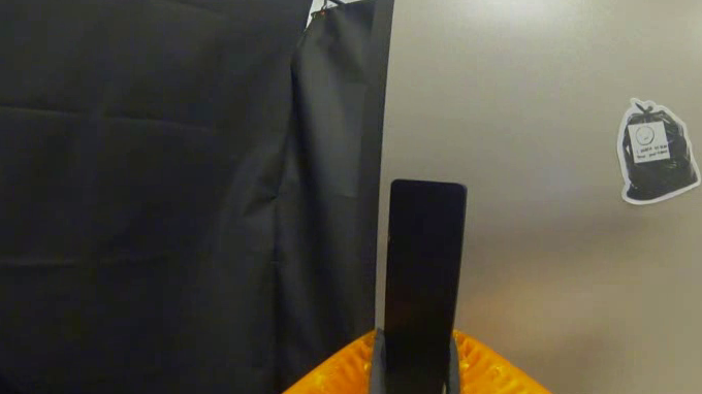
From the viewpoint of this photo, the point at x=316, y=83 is 0.563 meters away.
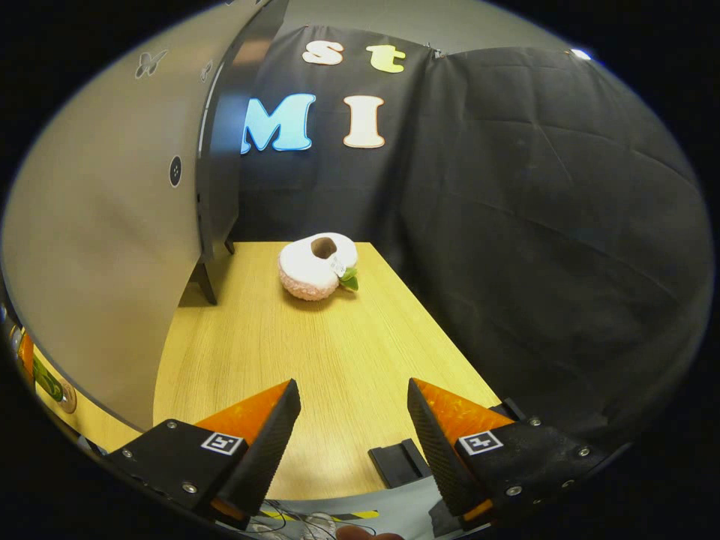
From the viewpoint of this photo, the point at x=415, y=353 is 0.381 meters away.
